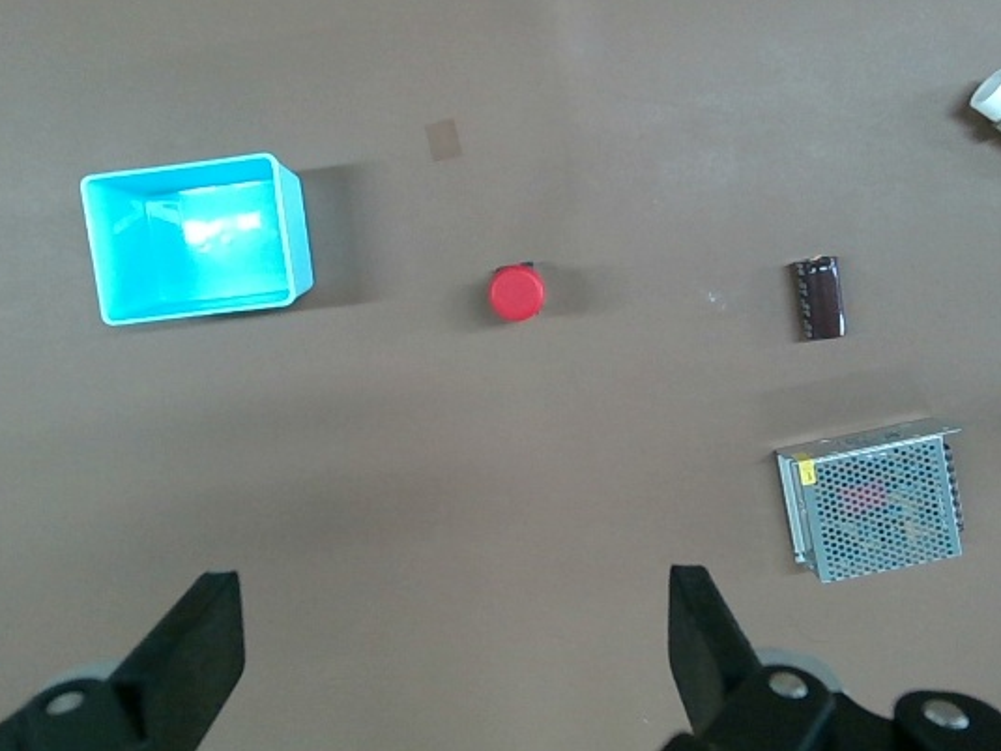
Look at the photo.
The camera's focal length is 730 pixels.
Width across the red button, please. Use a full sentence. -> The red button has a width of 37 millimetres.
Tell me the distance from the viewpoint to the red button. Use a full sentence. -> The z-distance from the camera to the red button is 507 millimetres.
